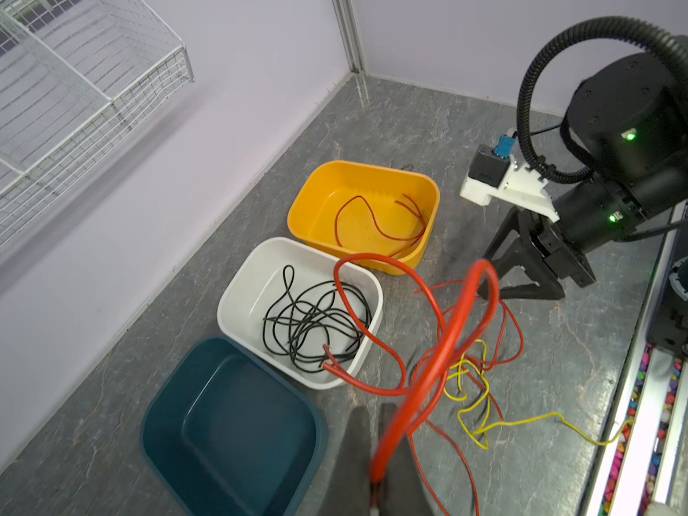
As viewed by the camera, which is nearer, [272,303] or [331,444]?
[331,444]

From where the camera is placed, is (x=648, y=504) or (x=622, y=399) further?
(x=622, y=399)

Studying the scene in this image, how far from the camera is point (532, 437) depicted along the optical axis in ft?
1.104

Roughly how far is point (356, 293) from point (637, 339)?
0.377 meters

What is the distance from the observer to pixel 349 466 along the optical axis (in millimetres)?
68

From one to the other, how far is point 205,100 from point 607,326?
0.743 m

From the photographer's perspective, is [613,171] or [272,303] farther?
[272,303]

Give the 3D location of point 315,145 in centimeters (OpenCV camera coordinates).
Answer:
(-6.2, -24.2, 69.4)

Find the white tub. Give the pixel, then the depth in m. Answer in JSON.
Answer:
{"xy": [255, 278], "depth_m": 0.522}

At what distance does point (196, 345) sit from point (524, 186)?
46.4 centimetres

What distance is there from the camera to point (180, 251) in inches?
25.66

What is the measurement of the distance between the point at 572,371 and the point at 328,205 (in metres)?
0.456

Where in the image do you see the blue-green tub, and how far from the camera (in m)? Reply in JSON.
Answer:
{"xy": [233, 430], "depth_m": 0.446}

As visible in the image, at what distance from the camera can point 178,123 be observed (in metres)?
0.569

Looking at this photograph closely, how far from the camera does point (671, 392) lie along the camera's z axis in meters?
0.319

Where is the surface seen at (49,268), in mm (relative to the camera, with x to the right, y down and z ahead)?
(-464, 16, 512)

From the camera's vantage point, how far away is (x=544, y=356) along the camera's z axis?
36.8 cm

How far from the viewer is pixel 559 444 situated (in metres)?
0.326

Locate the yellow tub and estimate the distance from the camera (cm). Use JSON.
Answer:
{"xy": [314, 197], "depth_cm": 56.9}

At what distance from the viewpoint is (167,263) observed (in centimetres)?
64.4
